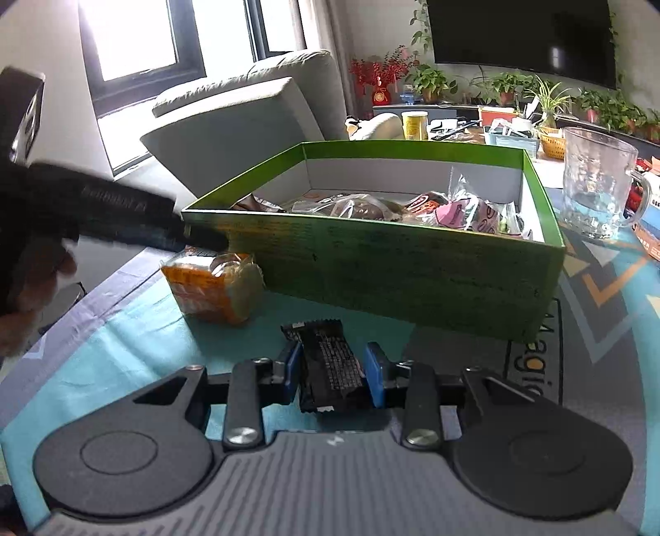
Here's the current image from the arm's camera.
Looking at this photo, what's the depth of the surface at [159, 160]?
819 mm
Which of the surface at [463, 90] or the surface at [165, 273] is the shorter distance from the camera?
the surface at [165, 273]
Identify the one closer to the camera: the surface at [567, 322] or the surface at [76, 352].
the surface at [567, 322]
The surface at [165, 273] from the surface at [463, 90], distance?
2581 mm
camera to the surface at [416, 19] distance pls
1751 mm
How far from the camera would you say the surface at [347, 27] is?
1966 mm
